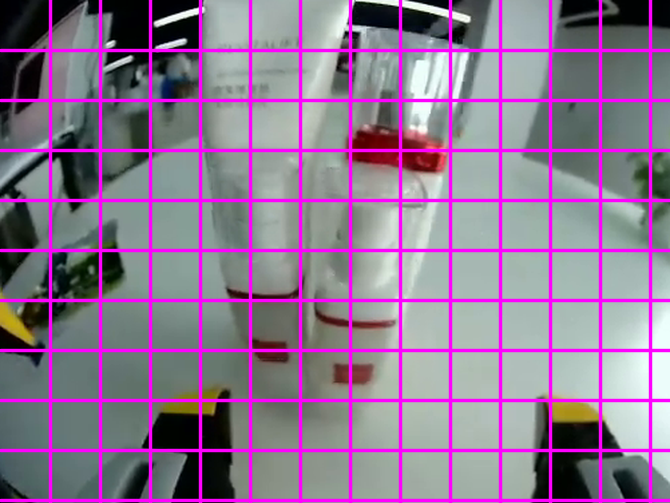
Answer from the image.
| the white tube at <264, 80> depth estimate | 8.6 centimetres. |
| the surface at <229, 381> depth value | 14.5 centimetres. |
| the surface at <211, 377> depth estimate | 14.6 centimetres. |
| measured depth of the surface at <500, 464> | 10.0 centimetres. |
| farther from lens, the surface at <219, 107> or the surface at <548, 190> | The surface at <548, 190>. |
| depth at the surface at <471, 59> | 206.7 centimetres. |
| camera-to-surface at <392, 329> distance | 8.8 centimetres. |
